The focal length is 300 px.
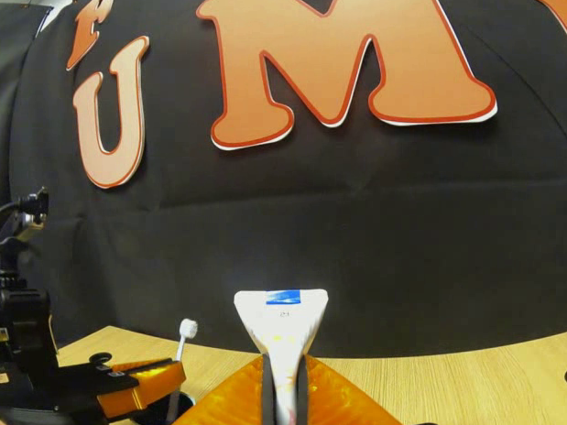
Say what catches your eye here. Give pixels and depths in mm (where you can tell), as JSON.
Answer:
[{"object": "toothpaste", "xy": [282, 332], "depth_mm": 131}, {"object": "toothbrush", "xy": [184, 337]}, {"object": "desk", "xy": [497, 406]}]

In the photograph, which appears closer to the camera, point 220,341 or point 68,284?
point 220,341

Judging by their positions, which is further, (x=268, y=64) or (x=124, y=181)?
(x=124, y=181)

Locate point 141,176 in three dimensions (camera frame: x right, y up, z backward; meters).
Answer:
(-0.239, 0.073, -0.454)

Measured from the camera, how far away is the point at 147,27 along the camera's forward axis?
40.5cm

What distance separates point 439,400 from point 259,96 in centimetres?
47.5

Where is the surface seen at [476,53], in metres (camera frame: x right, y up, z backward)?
(0.215, 0.208, -0.228)

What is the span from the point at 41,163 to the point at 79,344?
526mm

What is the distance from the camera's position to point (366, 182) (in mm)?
317

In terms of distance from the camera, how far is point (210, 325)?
459 millimetres

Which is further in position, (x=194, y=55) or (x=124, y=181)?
(x=124, y=181)

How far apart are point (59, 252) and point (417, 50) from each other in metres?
0.828

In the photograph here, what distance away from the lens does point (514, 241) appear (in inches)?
10.23

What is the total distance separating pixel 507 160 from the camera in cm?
24.6

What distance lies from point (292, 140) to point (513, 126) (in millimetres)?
261

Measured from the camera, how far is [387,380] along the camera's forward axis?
1.014 ft

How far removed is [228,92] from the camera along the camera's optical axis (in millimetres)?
358

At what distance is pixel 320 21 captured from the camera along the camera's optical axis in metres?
0.289
